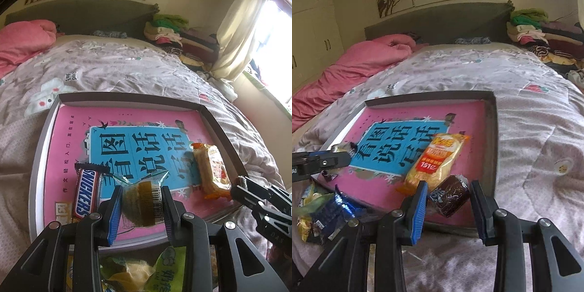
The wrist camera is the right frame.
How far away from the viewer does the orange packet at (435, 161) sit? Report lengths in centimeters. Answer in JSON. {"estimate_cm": 15.7}
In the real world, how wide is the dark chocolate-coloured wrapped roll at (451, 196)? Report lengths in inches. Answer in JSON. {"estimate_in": 1.4}
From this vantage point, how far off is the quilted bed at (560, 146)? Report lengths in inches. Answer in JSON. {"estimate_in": 6.1}
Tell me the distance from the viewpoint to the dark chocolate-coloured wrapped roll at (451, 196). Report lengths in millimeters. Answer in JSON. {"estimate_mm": 111}
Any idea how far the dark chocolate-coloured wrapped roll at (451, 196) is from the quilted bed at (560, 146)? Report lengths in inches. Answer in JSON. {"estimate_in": 6.1}
